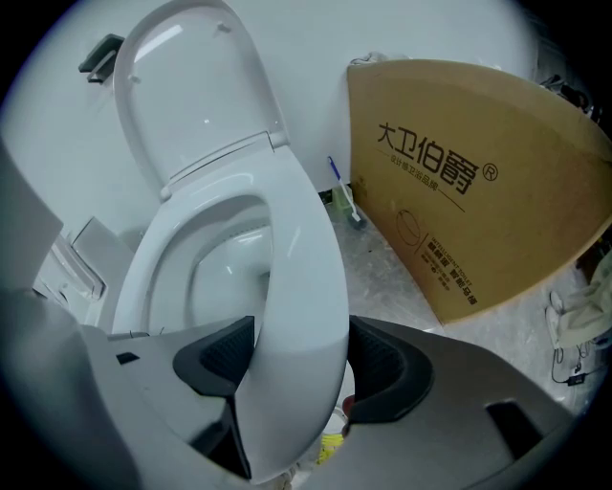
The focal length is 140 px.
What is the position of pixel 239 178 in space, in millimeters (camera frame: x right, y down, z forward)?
(-123, -131, 249)

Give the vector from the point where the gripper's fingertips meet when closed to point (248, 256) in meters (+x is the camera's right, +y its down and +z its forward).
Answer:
(-0.147, -0.026, 0.277)

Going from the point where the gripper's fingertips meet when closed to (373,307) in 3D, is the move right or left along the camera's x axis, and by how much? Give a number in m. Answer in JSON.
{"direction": "right", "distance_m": 0.244}

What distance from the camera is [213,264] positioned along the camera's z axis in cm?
34.6

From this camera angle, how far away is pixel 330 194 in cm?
77.7

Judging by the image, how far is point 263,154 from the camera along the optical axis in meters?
0.287

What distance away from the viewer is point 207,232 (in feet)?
0.976

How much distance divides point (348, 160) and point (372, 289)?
607 mm

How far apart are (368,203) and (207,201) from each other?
2.095 feet

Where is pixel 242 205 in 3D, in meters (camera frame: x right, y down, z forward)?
(-0.125, -0.084, 0.274)

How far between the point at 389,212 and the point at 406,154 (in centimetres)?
23.2

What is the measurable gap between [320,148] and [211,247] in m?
0.587

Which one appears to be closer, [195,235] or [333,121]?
[195,235]

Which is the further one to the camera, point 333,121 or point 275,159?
point 333,121

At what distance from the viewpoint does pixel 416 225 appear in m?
0.385

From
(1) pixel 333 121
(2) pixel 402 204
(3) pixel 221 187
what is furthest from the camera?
(1) pixel 333 121

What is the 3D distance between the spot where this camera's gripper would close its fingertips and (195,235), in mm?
300

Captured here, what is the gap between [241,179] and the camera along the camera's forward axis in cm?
24.6

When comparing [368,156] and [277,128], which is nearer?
[277,128]

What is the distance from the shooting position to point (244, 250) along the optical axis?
0.380 meters

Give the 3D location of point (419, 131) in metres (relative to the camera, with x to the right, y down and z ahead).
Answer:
(0.280, -0.281, 0.240)

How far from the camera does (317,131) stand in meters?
0.510

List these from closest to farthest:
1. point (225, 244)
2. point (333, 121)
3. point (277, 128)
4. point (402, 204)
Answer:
1. point (277, 128)
2. point (225, 244)
3. point (402, 204)
4. point (333, 121)

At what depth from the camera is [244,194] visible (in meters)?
0.237

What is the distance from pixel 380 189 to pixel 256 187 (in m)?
0.489

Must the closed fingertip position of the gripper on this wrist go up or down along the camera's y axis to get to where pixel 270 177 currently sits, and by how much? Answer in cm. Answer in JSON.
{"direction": "up", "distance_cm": 16.8}

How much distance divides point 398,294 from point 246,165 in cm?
60.0
